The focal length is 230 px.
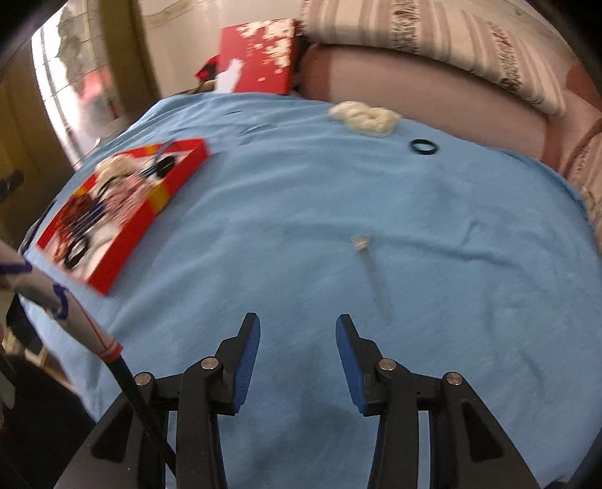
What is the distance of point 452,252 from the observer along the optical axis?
191 millimetres

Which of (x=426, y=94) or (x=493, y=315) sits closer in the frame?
(x=493, y=315)

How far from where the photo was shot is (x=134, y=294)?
0.576 ft

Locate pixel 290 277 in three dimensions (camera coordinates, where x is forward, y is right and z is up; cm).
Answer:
(18.4, -0.6, -1.4)

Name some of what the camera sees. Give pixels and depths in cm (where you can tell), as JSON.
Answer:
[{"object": "silver hair clip", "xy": [371, 265], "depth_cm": 18.8}, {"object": "tray", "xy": [131, 229], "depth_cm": 20.1}, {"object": "cream scrunchie", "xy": [367, 117], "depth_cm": 33.6}, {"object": "small black hair tie", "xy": [424, 147]}]

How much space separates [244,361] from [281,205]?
0.181m

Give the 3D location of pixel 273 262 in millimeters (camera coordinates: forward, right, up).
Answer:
(193, -20, -3)

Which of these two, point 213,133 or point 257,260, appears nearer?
point 257,260

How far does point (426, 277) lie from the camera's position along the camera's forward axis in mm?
177

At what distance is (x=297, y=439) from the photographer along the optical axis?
0.366 ft

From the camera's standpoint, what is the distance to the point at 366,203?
234 mm

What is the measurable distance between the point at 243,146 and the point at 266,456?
1.246 ft

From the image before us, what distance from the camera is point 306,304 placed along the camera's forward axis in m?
0.169

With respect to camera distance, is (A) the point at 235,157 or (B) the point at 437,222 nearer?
(B) the point at 437,222

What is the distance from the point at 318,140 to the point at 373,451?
0.376m

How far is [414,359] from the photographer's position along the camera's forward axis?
13.7cm

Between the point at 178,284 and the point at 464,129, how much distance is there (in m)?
0.658

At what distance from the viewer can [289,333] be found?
0.155 m
